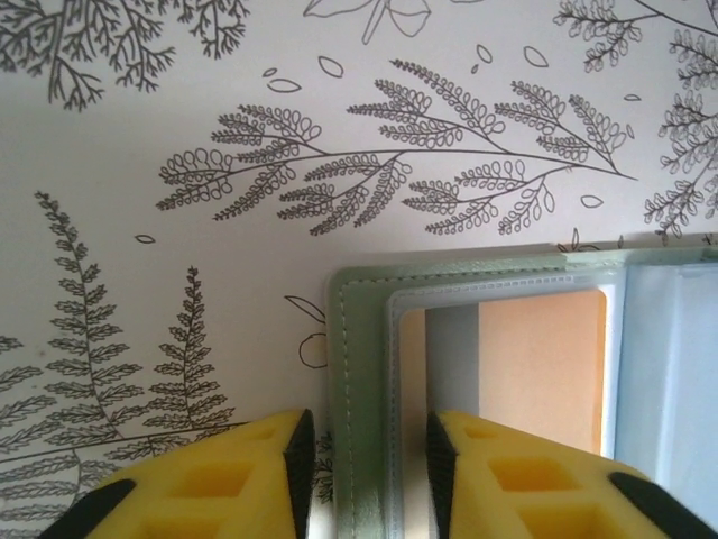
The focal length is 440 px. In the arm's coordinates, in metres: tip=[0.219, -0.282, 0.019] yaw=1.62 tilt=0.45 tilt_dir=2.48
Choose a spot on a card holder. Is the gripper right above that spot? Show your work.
Card holder: at (377, 427)
Going straight down, the gripper lands at: (370, 428)
Gap right in the picture ≈ 0.001 m
Gap up in the picture ≈ 0.000 m
Picture right, in the arm's axes = (cos(yaw), sin(yaw)) = (cos(1.62), sin(1.62)) = (-0.049, 0.999)
Picture up, in the arm's axes = (-sin(yaw), cos(yaw)) = (-0.999, -0.049)
Move = gap right × picture right + gap up × picture up = 0.001 × (-0.049, 0.999) + 0.000 × (-0.999, -0.049) = (0.000, 0.001) m
Target = tip + move = (0.219, -0.282) + (0.000, 0.001) = (0.219, -0.281) m
Distance to move = √(0.000² + 0.001²) = 0.001 m
Lined up (within 0.02 m)? 0.001 < 0.02, so yes
